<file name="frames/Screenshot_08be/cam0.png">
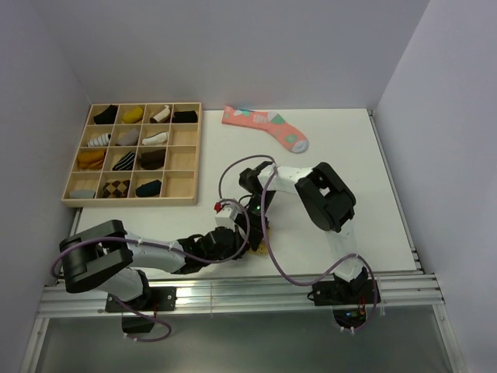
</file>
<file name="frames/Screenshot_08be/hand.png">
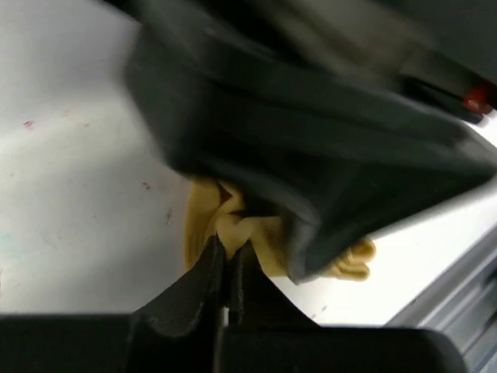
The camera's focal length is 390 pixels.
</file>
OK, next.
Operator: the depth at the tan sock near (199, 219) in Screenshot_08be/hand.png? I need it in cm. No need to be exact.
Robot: Depth: 15 cm.
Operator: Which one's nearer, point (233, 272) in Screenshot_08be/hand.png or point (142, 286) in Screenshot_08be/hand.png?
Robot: Point (233, 272) in Screenshot_08be/hand.png, I think.
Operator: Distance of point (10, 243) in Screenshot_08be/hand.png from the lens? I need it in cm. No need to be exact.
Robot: Roughly 12 cm.
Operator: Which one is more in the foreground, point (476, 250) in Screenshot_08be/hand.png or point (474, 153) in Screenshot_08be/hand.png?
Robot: Point (474, 153) in Screenshot_08be/hand.png, it seems.
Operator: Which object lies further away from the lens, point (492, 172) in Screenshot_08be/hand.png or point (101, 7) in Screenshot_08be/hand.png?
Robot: Point (101, 7) in Screenshot_08be/hand.png.
